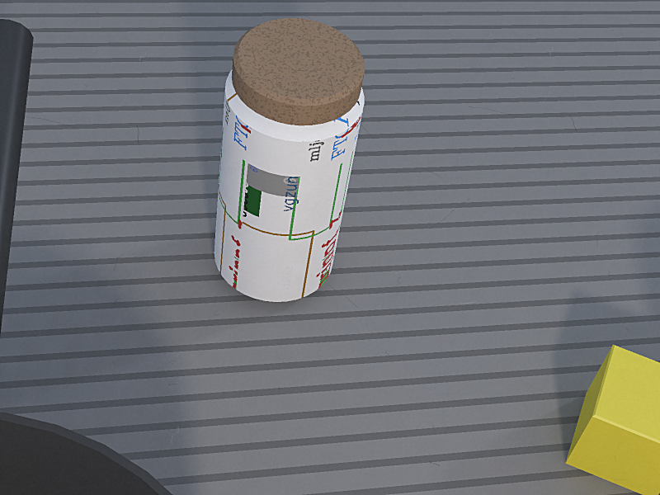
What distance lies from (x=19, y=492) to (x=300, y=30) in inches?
8.71

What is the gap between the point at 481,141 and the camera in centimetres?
64.6

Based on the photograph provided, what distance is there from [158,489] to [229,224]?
0.187m

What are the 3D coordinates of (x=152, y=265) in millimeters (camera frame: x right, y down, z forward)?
(-90, 9, 557)

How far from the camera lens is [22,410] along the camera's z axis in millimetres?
494

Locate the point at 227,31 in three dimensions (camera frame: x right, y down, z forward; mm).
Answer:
(-63, -133, 682)

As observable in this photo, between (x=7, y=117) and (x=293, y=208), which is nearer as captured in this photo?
(x=7, y=117)

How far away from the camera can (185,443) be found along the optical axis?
1.619 ft

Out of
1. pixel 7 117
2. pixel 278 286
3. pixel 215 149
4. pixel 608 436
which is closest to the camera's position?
pixel 7 117

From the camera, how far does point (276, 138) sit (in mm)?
460

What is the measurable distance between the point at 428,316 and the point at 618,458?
11.8 cm

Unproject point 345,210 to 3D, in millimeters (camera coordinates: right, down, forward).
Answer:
(8, -20, 597)

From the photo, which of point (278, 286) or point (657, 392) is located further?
point (278, 286)

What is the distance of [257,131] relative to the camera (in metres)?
0.461

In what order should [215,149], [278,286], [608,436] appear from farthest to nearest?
1. [215,149]
2. [278,286]
3. [608,436]

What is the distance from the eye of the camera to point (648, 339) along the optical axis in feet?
1.853

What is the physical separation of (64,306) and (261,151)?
0.452 feet

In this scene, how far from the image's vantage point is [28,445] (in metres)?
0.370

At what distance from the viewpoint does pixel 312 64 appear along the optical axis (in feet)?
1.516

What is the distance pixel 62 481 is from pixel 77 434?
31mm

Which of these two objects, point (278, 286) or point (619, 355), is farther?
point (278, 286)

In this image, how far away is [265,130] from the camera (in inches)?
18.13

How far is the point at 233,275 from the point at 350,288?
0.062 m
